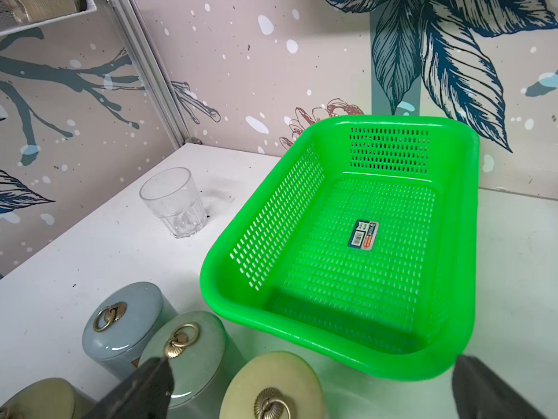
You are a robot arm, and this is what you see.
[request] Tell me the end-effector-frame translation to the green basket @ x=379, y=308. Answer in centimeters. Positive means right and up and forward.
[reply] [8.1, -17.3, 19.9]
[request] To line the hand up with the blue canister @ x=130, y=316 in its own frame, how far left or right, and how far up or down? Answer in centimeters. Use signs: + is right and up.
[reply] [-18.0, -13.8]
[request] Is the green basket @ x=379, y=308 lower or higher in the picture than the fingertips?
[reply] Higher.
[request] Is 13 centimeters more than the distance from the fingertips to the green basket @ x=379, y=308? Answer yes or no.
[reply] No.
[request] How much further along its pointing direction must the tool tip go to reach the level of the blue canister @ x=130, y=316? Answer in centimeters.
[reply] 15.2
